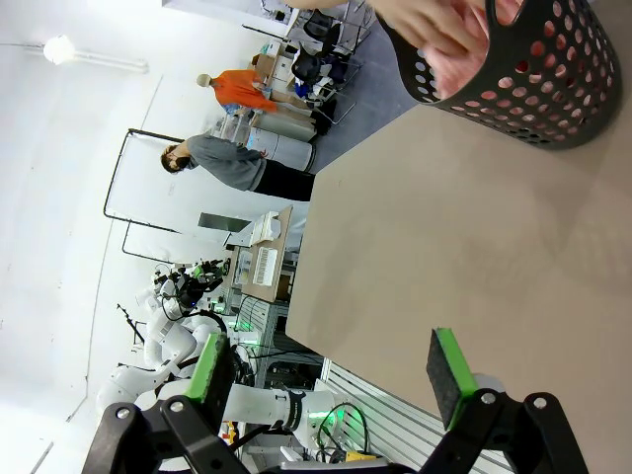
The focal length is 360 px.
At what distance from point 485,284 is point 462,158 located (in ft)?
0.746

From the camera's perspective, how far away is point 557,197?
371 mm

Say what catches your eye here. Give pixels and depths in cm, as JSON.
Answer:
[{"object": "basket", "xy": [533, 69], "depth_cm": 24.4}]

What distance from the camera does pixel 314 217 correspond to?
3.958ft

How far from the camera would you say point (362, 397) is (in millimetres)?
919

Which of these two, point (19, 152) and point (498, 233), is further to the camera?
point (19, 152)

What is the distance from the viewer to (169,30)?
3628 millimetres

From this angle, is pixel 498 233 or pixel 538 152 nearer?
pixel 538 152

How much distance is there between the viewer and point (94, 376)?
12.421ft

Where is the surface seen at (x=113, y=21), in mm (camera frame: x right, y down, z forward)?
(-2505, -2726, 3260)

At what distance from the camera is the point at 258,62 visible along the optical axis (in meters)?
3.768

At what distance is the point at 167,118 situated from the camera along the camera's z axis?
4.246 metres

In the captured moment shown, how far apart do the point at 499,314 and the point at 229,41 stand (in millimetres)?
4659

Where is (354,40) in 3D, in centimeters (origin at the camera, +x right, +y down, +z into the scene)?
(43.9, -242.2, 379.4)

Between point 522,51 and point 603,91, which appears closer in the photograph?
point 522,51

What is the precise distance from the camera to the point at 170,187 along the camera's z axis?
4.001 m

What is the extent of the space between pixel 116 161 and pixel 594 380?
189.59 inches

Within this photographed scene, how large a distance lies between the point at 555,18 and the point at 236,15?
13.938 feet
